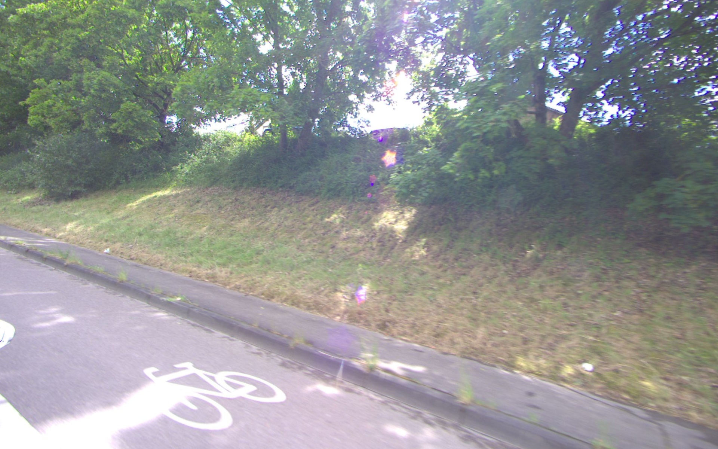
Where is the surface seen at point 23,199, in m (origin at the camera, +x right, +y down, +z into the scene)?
(-16.13, -1.59, 17.66)

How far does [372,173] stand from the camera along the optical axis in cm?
1209

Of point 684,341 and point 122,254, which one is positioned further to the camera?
point 122,254

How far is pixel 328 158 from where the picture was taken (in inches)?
514

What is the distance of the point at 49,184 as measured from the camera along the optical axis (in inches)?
693

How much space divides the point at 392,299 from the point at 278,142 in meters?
13.3

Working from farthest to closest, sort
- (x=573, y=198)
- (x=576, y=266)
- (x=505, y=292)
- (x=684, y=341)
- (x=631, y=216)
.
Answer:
(x=573, y=198) > (x=631, y=216) > (x=576, y=266) > (x=505, y=292) > (x=684, y=341)

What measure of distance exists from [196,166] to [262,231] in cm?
763

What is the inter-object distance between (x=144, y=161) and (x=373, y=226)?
1288 cm

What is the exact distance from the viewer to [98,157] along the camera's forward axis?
20.7 meters

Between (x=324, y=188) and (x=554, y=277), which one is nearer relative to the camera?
(x=554, y=277)

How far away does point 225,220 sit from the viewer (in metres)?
11.2

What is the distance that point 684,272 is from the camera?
6.10 m

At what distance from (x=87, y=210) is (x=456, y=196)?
44.6 feet

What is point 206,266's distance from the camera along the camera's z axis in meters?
8.19

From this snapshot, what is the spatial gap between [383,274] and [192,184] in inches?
456

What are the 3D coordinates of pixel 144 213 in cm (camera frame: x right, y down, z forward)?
(-745, -70, 1269)

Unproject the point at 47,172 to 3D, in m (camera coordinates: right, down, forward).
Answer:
(-13.86, -2.65, 16.33)

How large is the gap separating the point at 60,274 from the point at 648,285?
10.5 m

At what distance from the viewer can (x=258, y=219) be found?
36.1 feet

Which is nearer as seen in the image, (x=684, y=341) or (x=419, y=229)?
(x=684, y=341)

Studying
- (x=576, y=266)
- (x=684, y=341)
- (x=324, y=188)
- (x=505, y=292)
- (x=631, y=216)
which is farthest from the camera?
(x=324, y=188)

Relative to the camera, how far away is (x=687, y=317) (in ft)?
16.5
